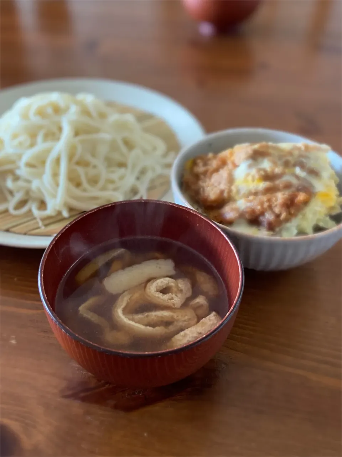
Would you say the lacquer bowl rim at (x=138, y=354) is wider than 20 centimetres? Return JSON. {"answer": false}
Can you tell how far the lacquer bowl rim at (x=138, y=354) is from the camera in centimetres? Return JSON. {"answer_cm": 32.7}
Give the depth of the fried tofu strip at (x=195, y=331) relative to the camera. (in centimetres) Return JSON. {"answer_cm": 37.6}
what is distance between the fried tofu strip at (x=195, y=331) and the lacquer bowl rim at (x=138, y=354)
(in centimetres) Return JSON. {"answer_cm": 5.8}
